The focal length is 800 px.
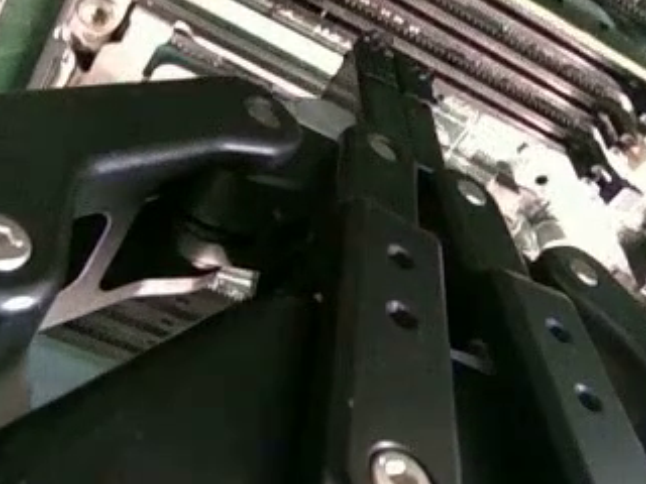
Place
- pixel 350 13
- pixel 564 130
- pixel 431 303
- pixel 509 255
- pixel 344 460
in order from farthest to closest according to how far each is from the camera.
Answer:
pixel 564 130 > pixel 350 13 > pixel 509 255 > pixel 431 303 > pixel 344 460

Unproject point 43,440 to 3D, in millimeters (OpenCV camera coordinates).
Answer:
(-21, 15, 62)

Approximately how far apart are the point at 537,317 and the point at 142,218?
0.173 feet

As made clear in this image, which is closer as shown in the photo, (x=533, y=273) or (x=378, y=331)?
(x=378, y=331)

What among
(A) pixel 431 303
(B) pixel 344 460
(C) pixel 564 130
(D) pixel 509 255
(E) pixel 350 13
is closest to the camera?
(B) pixel 344 460

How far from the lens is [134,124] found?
0.096m

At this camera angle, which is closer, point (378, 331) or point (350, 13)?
point (378, 331)

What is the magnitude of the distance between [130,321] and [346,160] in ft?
0.449

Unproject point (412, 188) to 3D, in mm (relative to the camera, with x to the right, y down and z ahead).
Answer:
(13, -8, 112)

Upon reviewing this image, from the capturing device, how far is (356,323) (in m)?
0.078

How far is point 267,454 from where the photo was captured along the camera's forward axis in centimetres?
7.0

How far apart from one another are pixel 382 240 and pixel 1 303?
4.2 centimetres

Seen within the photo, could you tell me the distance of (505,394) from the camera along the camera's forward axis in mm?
88

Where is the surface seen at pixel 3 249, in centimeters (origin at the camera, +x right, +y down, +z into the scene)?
(-2.9, 0.1, 7.2)

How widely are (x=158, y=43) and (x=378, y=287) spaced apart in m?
0.103

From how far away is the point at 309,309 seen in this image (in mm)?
88

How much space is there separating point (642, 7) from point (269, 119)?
0.104 metres

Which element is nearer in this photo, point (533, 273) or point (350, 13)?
point (533, 273)

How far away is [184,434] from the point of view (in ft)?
0.224

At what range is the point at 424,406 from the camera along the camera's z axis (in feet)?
0.241

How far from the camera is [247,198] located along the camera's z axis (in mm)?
108

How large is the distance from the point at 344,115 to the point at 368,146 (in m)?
0.018

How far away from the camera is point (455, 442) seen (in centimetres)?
7.1
